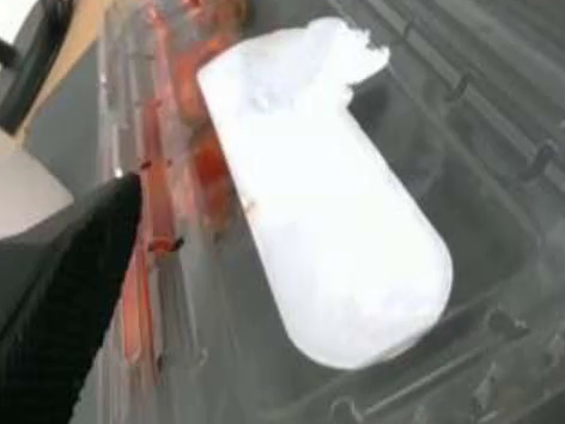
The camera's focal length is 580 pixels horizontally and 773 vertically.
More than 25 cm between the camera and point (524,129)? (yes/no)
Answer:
No.
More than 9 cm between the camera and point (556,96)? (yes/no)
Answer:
Yes.
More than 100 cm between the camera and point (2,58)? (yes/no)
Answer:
No.
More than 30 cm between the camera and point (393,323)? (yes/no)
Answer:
No.
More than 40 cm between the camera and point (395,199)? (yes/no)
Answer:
No.
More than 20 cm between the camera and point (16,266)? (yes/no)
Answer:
No.
